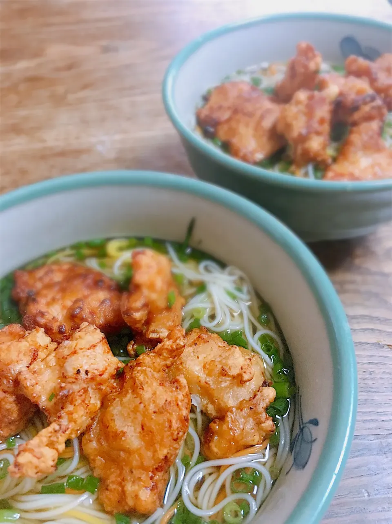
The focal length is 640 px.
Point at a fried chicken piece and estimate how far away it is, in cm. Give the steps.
Pixel: (140, 431)
Edges: (114, 512), (177, 328)
Apparent size = √((177 − 114)² + (512 − 328)²) = 194 px
Physical size ≈ 7.8 cm
Depth = focal length × physical size / apparent size = 640 × 7.8 / 194 = 25.7 cm
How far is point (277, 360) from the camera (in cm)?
30.1
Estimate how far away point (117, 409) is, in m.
0.260
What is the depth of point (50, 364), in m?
0.267
